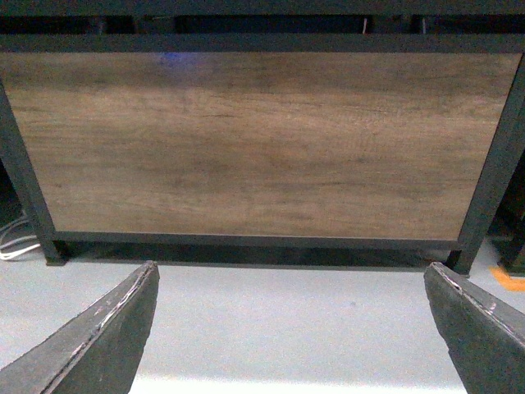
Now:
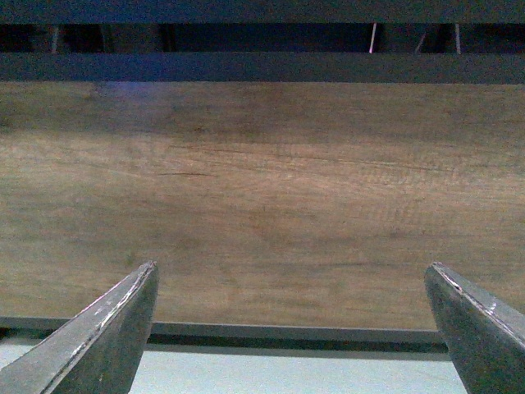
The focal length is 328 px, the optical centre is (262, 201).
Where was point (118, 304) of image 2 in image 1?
on the gripper
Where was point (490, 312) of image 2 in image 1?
on the gripper
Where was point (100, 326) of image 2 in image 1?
on the gripper
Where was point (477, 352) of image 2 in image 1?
on the gripper
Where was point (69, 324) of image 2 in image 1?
on the gripper
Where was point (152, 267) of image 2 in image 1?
on the gripper
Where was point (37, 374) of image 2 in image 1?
on the gripper
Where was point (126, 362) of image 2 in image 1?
on the gripper
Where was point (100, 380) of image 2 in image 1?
on the gripper
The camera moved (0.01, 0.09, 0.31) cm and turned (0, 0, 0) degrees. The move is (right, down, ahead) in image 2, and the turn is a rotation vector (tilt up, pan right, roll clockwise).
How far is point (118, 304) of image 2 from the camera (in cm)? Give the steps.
In image 1: it moves with the camera, so can't triangulate
Depth by eye: about 7.7 cm
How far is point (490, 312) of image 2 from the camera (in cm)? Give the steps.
In image 1: it moves with the camera, so can't triangulate
Depth by eye: about 7.5 cm
